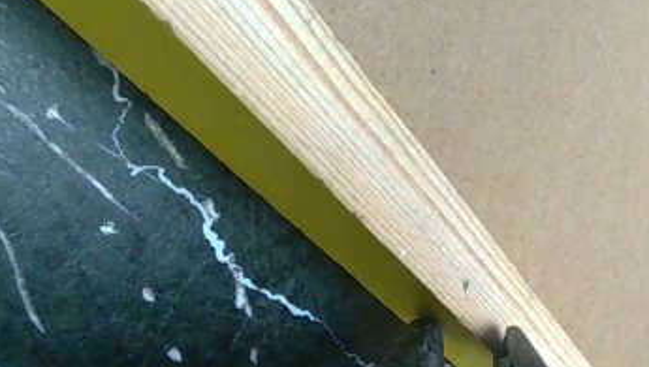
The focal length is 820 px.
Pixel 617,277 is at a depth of 21 cm.
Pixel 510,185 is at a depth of 16 cm.
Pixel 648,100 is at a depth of 21 cm.
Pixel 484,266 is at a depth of 14 cm.
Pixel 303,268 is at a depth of 13 cm.
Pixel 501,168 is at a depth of 16 cm.
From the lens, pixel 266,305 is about 13 cm away.
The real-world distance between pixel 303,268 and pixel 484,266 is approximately 3 cm.
